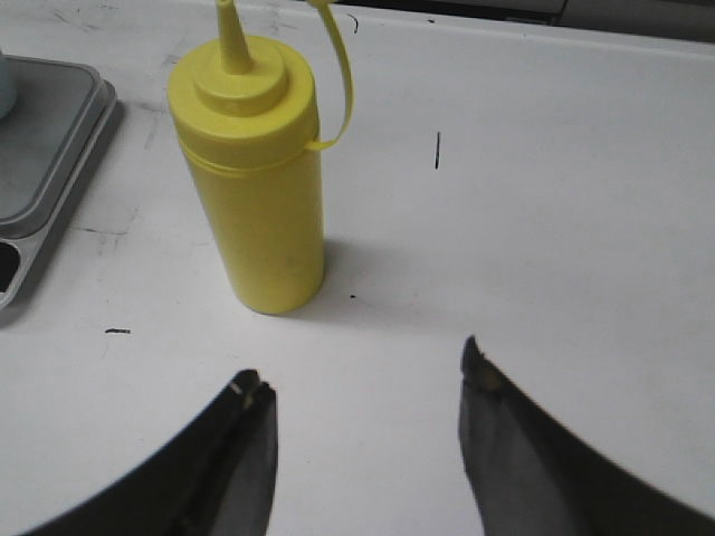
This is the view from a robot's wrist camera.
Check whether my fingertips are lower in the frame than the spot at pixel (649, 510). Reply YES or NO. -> NO.
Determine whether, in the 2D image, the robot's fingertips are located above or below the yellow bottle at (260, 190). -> In the 2D image, the robot's fingertips are below the yellow bottle at (260, 190).
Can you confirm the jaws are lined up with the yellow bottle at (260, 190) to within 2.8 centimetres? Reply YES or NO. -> NO
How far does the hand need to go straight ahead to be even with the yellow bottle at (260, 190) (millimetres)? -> Close to 137 millimetres.
